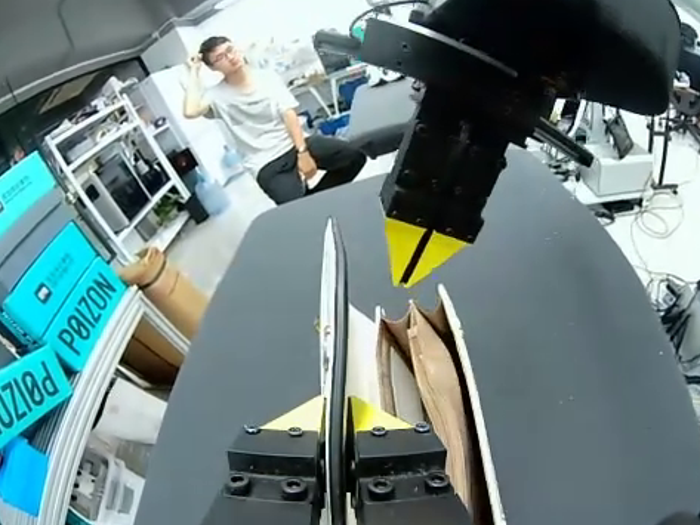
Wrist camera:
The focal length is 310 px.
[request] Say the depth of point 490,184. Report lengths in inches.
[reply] 5.1
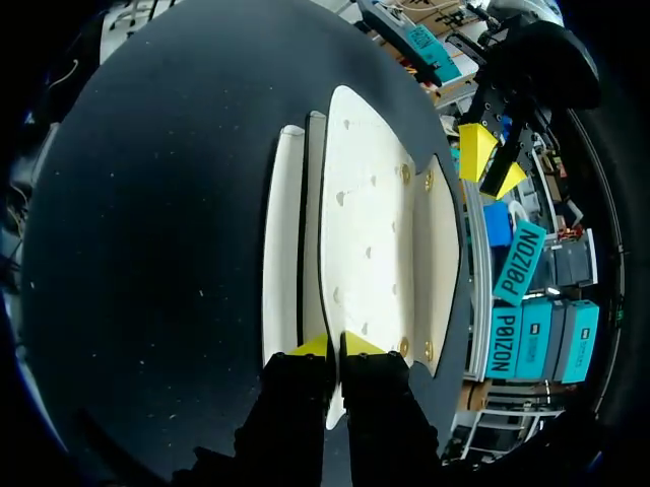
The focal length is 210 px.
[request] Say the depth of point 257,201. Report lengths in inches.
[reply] 5.5
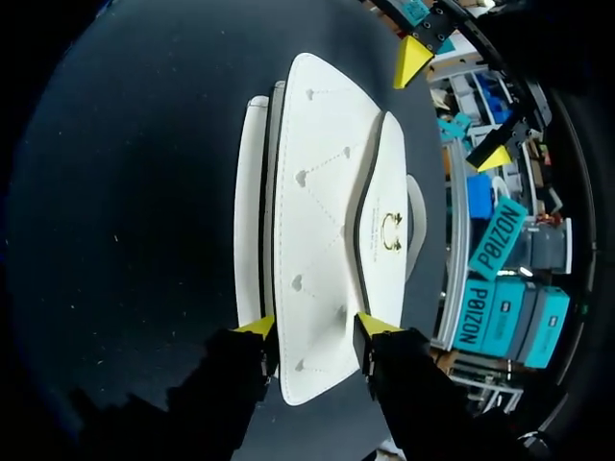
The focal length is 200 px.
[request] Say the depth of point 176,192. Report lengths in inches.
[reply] 3.9
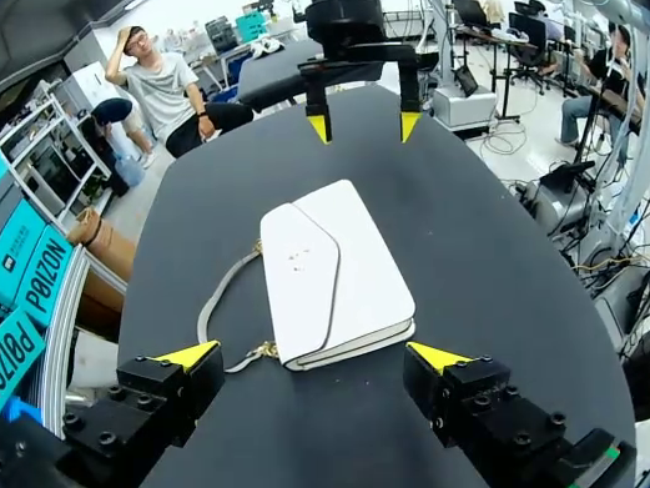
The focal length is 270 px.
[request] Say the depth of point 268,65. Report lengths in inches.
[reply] 47.8
